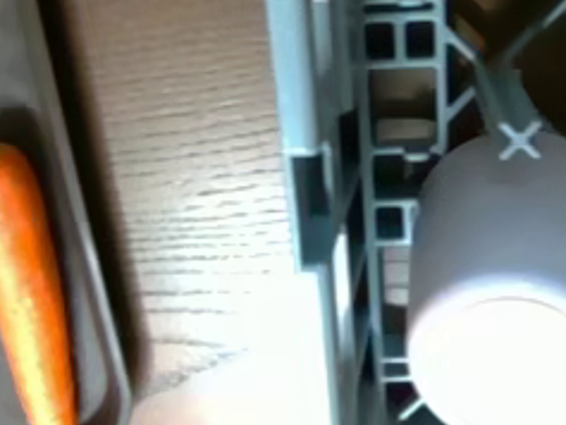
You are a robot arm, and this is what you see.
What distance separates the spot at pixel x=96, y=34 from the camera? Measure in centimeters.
29.3
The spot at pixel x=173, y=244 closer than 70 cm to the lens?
Yes
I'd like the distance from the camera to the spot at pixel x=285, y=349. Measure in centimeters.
33.2
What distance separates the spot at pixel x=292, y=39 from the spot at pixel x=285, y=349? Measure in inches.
7.1
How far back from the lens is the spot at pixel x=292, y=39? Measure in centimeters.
18.2
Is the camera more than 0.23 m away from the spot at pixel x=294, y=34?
No
